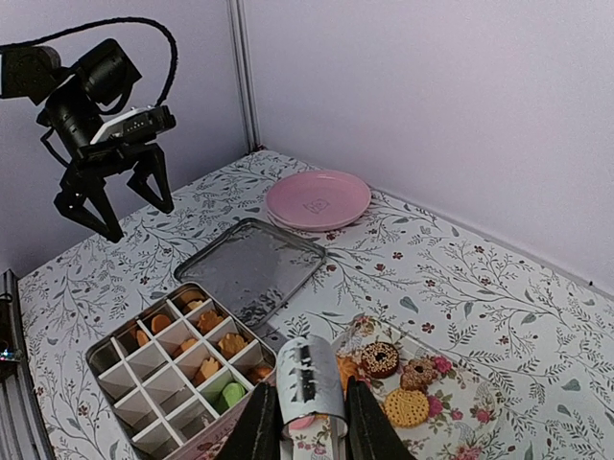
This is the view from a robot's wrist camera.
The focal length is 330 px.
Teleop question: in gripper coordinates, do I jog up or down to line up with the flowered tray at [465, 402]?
down
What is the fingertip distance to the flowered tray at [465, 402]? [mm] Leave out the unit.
303
